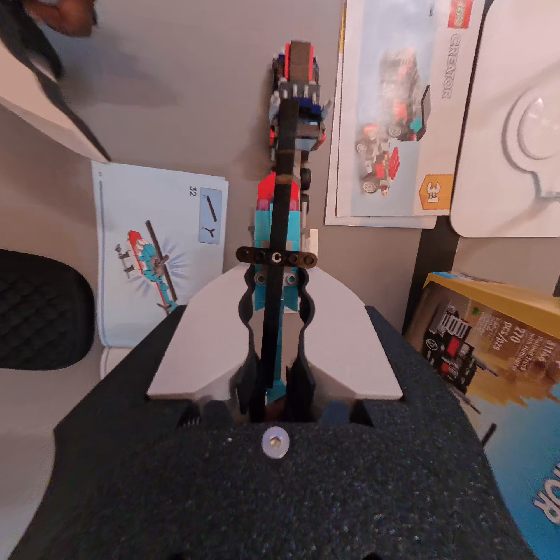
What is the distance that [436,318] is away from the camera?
0.840ft

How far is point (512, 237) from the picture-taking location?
0.28 meters

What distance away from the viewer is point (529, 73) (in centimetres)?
23.3

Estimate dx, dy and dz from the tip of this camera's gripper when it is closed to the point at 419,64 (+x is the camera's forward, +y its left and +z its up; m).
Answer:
(0.080, -0.135, 0.198)

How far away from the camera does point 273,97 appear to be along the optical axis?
0.17 metres

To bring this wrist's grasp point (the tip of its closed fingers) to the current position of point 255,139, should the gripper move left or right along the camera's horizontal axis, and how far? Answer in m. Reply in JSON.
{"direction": "left", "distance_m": 0.023}

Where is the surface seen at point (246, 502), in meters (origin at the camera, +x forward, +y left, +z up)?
(0.042, 0.006, -0.040)

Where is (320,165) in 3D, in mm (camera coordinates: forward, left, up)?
(243, -42, 119)

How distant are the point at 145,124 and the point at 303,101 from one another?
151 mm

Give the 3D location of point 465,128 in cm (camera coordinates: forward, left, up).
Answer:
(24.2, -19.1, 15.6)

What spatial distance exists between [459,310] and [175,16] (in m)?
0.37

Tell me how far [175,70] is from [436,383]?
0.30m

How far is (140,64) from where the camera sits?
209 millimetres

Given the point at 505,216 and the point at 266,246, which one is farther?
the point at 505,216

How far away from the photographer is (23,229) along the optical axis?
0.24 meters

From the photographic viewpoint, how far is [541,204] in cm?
26.8

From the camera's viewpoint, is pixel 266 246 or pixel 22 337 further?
pixel 22 337

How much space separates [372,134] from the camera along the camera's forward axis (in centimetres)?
23.8

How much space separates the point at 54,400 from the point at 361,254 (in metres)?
0.41

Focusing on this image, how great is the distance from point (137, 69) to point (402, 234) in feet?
1.00

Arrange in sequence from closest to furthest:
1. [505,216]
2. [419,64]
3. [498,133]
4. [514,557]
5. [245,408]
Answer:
1. [514,557]
2. [245,408]
3. [419,64]
4. [498,133]
5. [505,216]

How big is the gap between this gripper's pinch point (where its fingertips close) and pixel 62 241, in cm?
24.4

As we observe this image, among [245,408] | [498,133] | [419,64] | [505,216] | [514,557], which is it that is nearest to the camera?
[514,557]

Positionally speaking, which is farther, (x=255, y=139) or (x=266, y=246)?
(x=255, y=139)

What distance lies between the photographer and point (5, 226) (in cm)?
23.4

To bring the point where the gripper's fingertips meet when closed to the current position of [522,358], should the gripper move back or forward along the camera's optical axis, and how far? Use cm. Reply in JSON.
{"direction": "forward", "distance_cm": 2.7}

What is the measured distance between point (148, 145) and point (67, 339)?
21.7 centimetres
